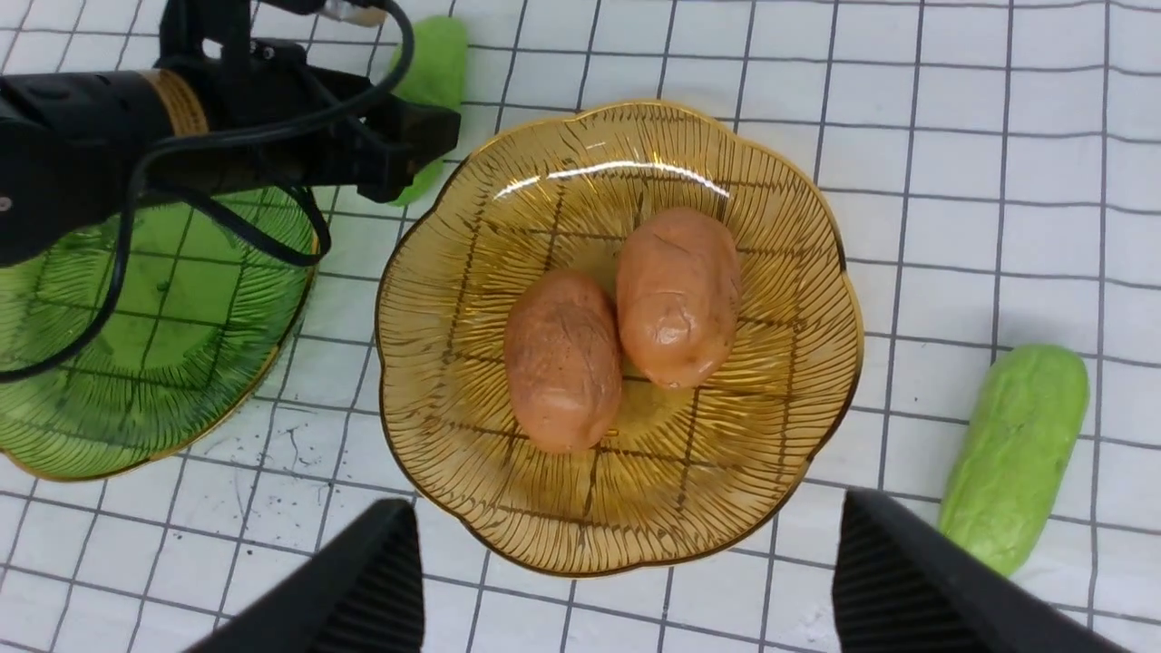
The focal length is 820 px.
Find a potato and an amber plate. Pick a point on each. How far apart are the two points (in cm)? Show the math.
Potato: at (562, 347), depth ≈ 39.6 cm
Amber plate: at (655, 500), depth ≈ 42.7 cm
Gap across the image ≈ 9.2 cm
Depth gap = 42.7 - 39.6 = 3.1 cm
Total distance = √(gap across the image² + depth gap²) = √(9.2² + 3.1²) = 9.7 cm
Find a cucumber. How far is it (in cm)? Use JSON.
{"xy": [1026, 423], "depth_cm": 36.8}
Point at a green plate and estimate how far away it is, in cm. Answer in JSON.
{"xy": [119, 409], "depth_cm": 49.6}
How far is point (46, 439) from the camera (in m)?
0.47
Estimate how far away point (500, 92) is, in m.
0.52
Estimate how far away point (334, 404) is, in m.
0.48
